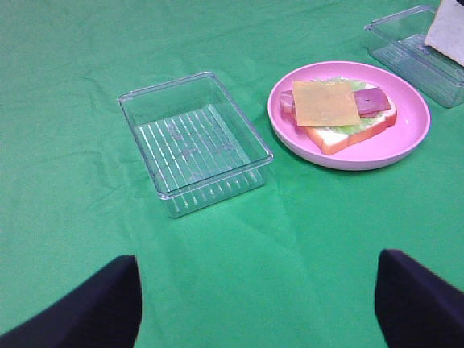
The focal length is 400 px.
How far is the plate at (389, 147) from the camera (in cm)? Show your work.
Physical span ≈ 20.8 cm
Edges: (269, 115), (429, 115)
Span in pixels = 429 - 269 = 160 px
Depth = focal length × physical span / span in pixels = 400 × 20.8 / 160 = 52.0 cm
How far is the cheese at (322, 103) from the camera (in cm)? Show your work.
Physical span ≈ 8.0 cm
Edges: (295, 103), (355, 103)
Span in pixels = 355 - 295 = 60 px
Depth = focal length × physical span / span in pixels = 400 × 8.0 / 60 = 53.3 cm
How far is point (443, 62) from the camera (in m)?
0.652
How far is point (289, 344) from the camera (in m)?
0.353
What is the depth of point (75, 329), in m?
0.080
